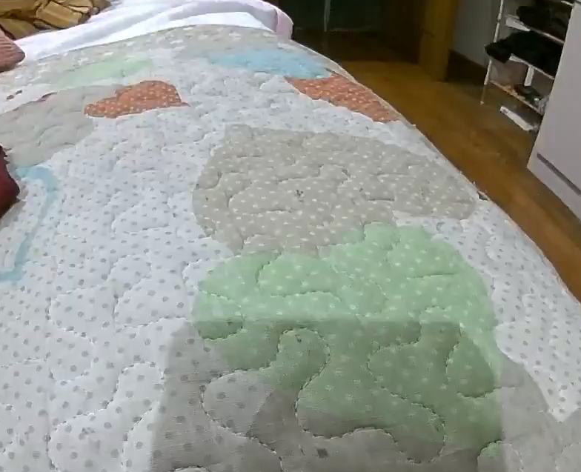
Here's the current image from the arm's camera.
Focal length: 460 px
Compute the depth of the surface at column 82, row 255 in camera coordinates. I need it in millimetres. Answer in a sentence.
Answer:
The depth of the surface at column 82, row 255 is 155 mm.
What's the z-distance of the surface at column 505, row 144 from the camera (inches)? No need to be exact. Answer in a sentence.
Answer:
In this image, the depth of the surface at column 505, row 144 is roughly 63 in.
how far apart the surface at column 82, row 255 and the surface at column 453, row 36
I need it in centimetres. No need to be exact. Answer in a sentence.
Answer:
The actual distance between the surface at column 82, row 255 and the surface at column 453, row 36 is close to 250 cm.
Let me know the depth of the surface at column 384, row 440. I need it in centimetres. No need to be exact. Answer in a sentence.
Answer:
The surface at column 384, row 440 sits 10 cm from the camera.
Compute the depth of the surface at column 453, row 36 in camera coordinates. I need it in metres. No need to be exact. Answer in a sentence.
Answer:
The surface at column 453, row 36 is at a depth of 2.18 m.
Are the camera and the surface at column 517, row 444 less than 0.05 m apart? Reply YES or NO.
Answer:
NO.
